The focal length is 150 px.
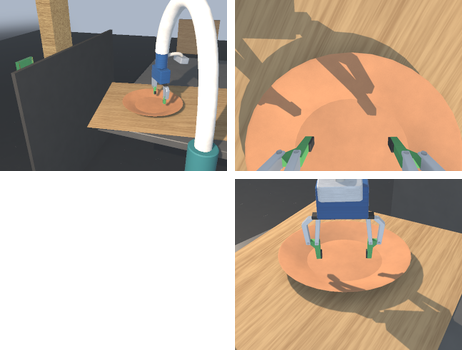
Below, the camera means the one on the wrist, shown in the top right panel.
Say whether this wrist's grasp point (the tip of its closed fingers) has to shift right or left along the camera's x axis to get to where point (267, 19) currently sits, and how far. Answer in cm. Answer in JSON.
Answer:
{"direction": "left", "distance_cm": 9.6}

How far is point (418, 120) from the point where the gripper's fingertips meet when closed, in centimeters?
8.1

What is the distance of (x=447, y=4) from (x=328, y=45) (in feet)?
0.454

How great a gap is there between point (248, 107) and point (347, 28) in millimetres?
158

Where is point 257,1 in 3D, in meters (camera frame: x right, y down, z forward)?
(-0.105, -0.096, 0.173)

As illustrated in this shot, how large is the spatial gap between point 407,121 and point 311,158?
0.129 m

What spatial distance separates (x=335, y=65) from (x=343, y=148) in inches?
4.15

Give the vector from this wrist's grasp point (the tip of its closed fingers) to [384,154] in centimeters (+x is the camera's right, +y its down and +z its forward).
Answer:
(4.2, 2.6, 2.6)

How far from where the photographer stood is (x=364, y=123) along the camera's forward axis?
0.605 feet

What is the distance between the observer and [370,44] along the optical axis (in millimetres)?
174

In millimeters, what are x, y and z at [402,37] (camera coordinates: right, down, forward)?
(61, -54, 171)

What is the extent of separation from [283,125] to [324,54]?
0.323ft

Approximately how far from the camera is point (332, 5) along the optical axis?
0.557 ft

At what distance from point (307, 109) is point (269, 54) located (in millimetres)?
80

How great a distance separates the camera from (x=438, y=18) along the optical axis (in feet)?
0.546

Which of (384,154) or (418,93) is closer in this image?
(418,93)

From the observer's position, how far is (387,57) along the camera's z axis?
175mm

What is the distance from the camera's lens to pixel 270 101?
170 mm

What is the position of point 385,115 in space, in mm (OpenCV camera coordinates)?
(45, 36, 181)

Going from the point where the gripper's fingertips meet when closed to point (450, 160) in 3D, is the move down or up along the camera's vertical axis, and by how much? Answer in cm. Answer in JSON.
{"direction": "down", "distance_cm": 2.5}

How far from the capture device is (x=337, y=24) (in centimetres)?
17.2

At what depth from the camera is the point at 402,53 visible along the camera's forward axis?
174 millimetres

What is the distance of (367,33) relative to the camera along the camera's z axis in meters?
0.172
